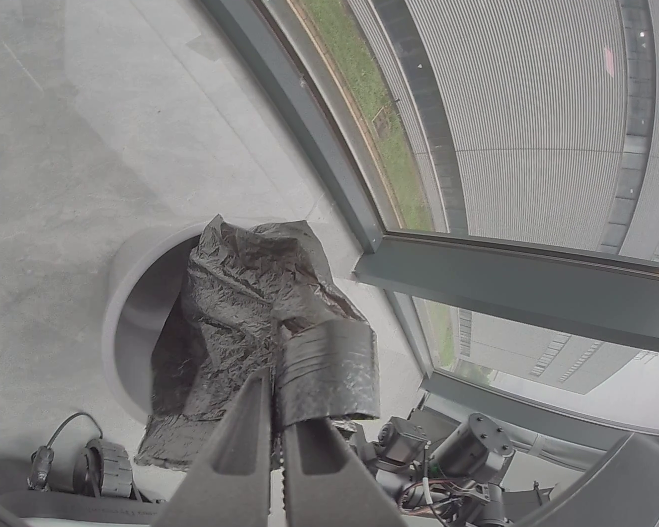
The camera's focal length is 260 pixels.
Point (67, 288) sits 9.9 inches from the camera.
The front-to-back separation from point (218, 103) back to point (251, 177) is 3.5 inches.
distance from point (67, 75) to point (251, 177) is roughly 14.2 inches
